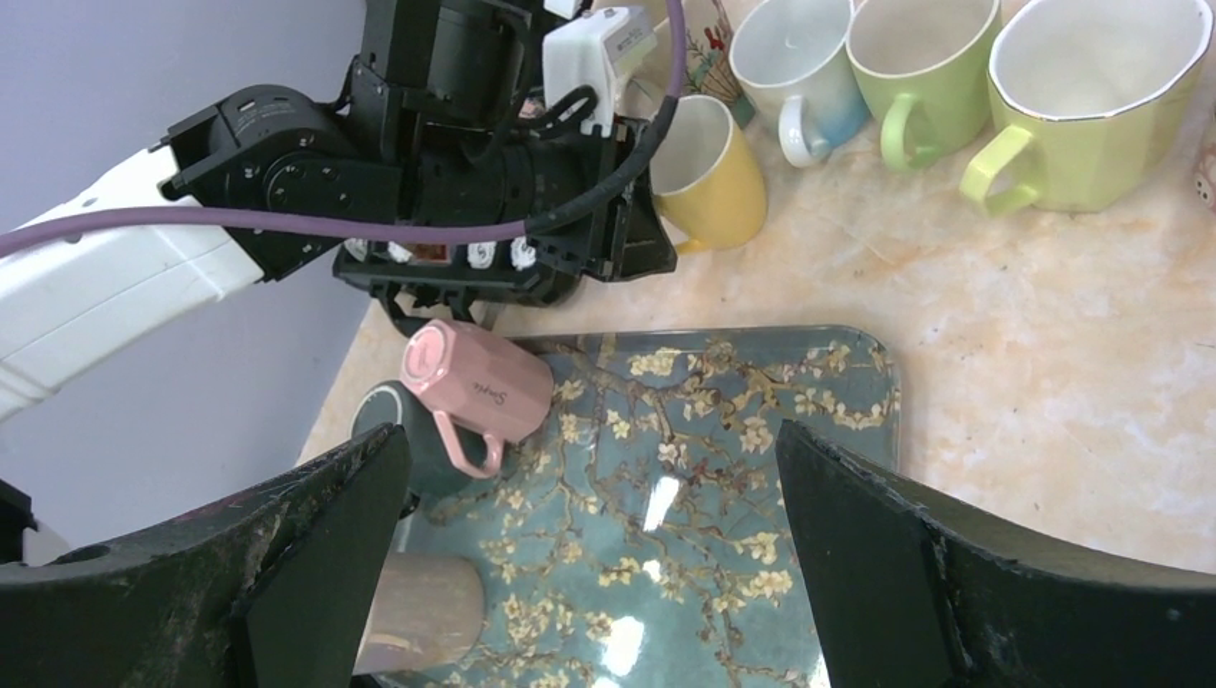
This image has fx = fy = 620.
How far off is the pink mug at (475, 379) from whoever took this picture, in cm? Approx. 47.4 cm.
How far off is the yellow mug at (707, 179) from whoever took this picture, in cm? Approx. 40.5 cm.
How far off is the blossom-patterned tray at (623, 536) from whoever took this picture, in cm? Approx. 45.7 cm.
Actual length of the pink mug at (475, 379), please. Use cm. Approx. 12.5 cm.
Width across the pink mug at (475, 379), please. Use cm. Approx. 8.7 cm.
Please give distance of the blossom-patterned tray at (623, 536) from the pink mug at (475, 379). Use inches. Approx. 6.4 in.
